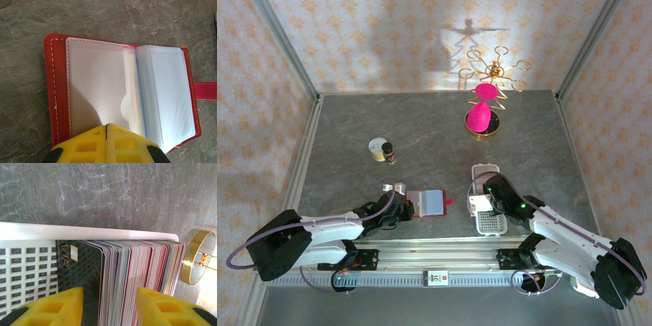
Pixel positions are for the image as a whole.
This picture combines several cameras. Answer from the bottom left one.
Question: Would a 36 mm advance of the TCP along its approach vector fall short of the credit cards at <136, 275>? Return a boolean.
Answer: false

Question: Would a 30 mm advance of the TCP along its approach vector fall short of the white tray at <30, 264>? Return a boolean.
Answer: false

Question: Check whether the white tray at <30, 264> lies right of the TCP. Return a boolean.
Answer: false

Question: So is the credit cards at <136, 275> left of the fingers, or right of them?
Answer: right

